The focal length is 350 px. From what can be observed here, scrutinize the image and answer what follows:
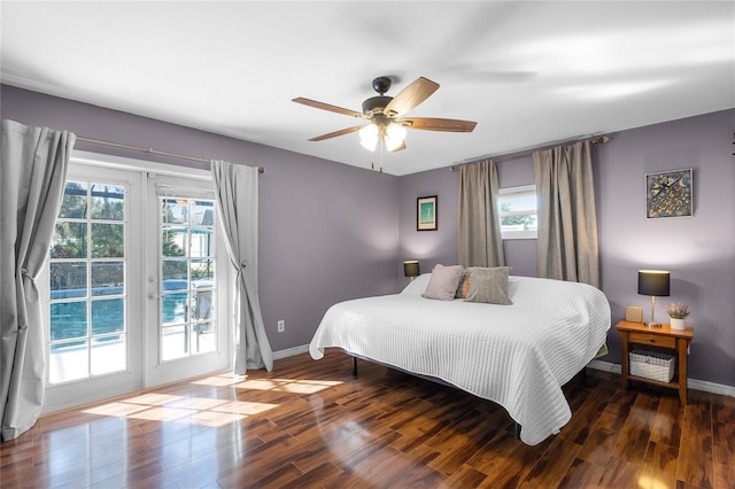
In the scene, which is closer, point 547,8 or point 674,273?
point 547,8

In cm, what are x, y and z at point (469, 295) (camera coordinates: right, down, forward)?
(102, 51, 353)

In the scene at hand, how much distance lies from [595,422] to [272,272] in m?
3.19

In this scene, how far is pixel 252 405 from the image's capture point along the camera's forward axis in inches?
109

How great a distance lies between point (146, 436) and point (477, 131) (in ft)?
12.1

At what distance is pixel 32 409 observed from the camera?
95.0 inches

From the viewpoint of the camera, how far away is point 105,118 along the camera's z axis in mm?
2834

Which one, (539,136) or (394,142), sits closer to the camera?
(394,142)

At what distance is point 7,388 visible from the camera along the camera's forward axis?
2.29 metres

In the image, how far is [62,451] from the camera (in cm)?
214

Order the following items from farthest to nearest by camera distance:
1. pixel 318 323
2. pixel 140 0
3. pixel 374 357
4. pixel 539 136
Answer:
pixel 318 323 → pixel 539 136 → pixel 374 357 → pixel 140 0

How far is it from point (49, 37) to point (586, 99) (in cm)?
356

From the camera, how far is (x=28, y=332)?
2385mm

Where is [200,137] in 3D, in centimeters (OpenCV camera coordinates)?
(-163, -104, 342)

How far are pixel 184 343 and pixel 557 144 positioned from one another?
4392 millimetres

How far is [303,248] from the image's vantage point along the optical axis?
4.25 metres

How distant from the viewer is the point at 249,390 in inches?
121

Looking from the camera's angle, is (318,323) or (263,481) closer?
(263,481)

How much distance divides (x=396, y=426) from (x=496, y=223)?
275cm

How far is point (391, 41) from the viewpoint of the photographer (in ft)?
6.50

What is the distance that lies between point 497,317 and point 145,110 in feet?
10.9

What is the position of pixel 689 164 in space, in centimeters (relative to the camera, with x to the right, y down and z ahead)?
(285, -70, 311)

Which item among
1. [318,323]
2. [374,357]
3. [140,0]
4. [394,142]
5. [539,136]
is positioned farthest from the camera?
[318,323]
